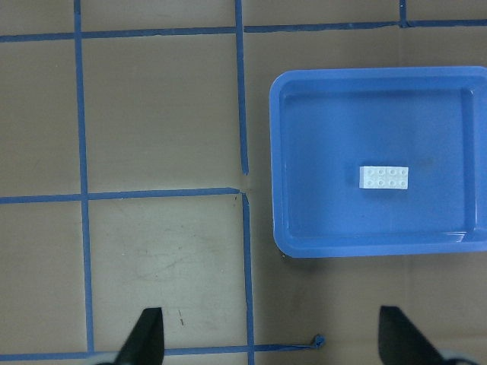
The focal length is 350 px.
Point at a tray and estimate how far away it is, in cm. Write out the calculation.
Location: (365, 249)
Edges: (377, 68), (381, 255)
Apparent size = √((381 − 377)² + (255 − 68)²) = 187 px
Physical size ≈ 26.7 cm
Depth = focal length × physical size ÷ apparent size = 350 × 26.7 ÷ 187 = 50.0 cm
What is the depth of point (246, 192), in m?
0.532
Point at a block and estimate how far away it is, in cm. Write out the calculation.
Location: (384, 177)
Edges: (360, 177), (407, 178)
Apparent size = √((407 − 360)² + (178 − 177)²) = 47 px
Physical size ≈ 6.8 cm
Depth = focal length × physical size ÷ apparent size = 350 × 6.8 ÷ 47 = 50.6 cm
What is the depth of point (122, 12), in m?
0.529
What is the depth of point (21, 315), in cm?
53.1
